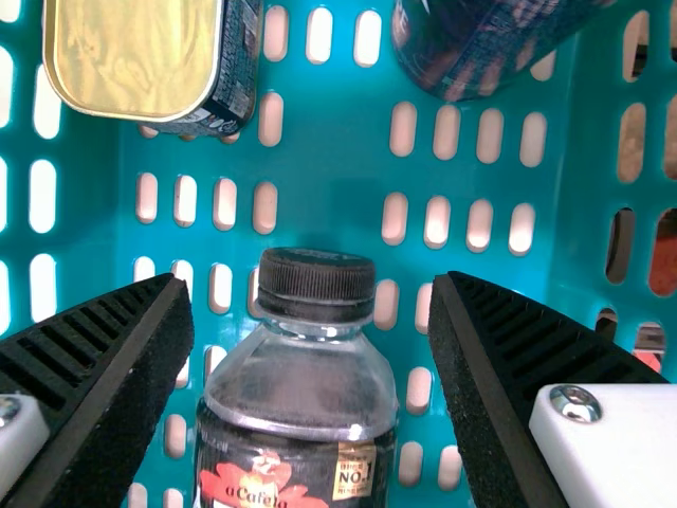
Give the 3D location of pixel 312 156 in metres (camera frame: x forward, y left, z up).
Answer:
(0.177, 0.011, 0.039)

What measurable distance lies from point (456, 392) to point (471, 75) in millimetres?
102

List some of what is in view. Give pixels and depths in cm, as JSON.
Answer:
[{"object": "can", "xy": [481, 42], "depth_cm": 11.2}, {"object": "tin", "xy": [132, 53], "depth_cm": 12.6}]

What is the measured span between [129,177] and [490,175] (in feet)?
0.513

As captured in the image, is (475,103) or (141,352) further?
(475,103)

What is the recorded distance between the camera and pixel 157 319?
98 mm

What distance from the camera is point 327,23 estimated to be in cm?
17.1

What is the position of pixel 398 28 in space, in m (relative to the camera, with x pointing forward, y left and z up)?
(0.147, -0.021, 0.079)

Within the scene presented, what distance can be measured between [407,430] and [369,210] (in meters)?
0.101

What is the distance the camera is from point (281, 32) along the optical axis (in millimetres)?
171

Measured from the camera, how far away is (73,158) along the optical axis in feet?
0.519

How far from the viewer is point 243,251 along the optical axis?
0.599 ft

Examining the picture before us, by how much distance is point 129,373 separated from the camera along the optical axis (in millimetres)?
81

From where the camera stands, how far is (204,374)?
0.190 metres

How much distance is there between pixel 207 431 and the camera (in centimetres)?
12.2

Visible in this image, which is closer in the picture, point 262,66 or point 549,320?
point 549,320

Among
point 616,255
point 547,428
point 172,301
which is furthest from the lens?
point 616,255
